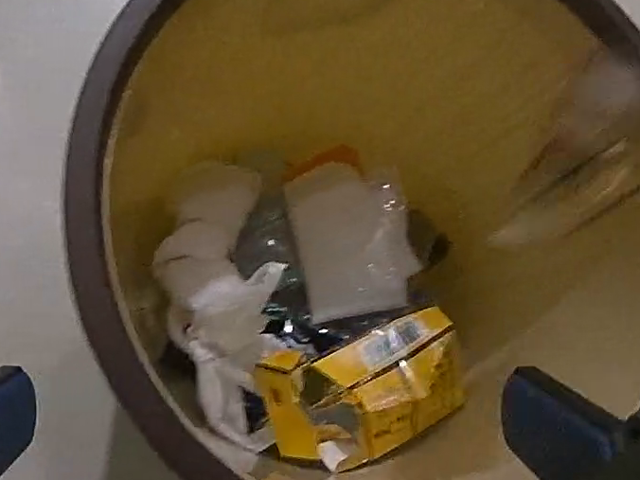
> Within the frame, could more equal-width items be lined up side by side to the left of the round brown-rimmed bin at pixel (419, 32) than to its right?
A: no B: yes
B
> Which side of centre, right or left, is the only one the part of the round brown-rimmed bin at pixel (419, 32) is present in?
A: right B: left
A
